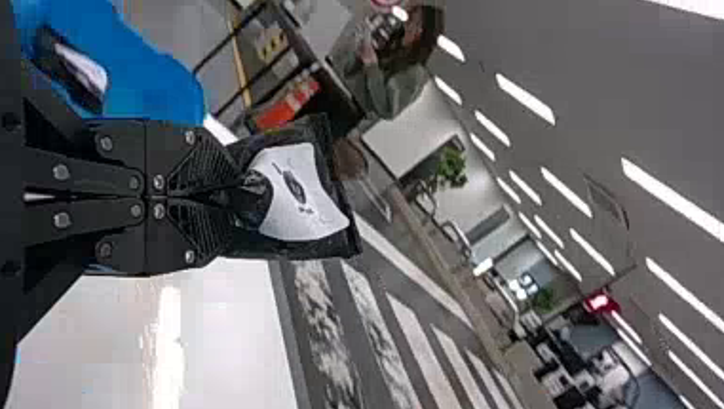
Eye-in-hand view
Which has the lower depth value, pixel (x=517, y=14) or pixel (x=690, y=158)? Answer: Pretty sure it's pixel (x=690, y=158).
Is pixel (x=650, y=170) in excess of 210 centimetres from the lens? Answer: yep
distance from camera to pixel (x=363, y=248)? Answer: Maybe 437 centimetres.
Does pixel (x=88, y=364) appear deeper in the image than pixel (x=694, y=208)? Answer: nope
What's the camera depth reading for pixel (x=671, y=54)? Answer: That's 259 centimetres.
